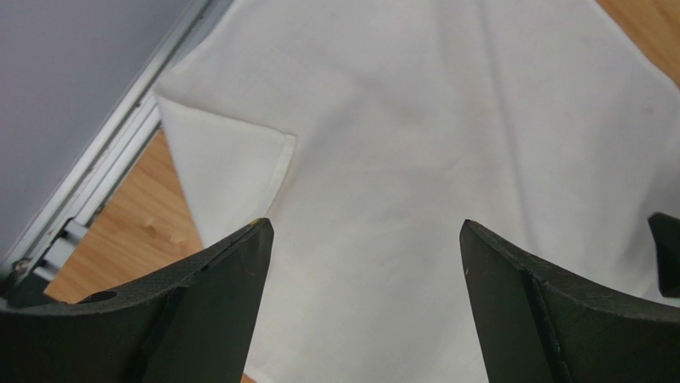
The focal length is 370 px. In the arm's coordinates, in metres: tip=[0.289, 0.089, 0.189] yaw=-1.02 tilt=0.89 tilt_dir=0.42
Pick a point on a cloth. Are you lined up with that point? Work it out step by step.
Cloth: pixel (392, 105)
Where the gripper would land if it went straight down: (334, 202)
Offset right in the image ≈ 0.049 m
Offset up in the image ≈ 0.087 m
Image right, in the arm's axes = (cos(yaw), sin(yaw)) = (cos(-1.02), sin(-1.02)) = (0.523, -0.852)
Image up, in the arm's axes = (-sin(yaw), cos(yaw)) = (0.852, 0.523)
Move = offset right × image right + offset up × image up = 0.049 × (0.523, -0.852) + 0.087 × (0.852, 0.523) = (0.100, 0.004) m
Goal = tip + move = (0.289, 0.089) + (0.100, 0.004) = (0.389, 0.093) m
Distance to move = √(0.100² + 0.004²) = 0.100 m
Lined up (within 0.02 m)? 0.100 ≥ 0.02, so no
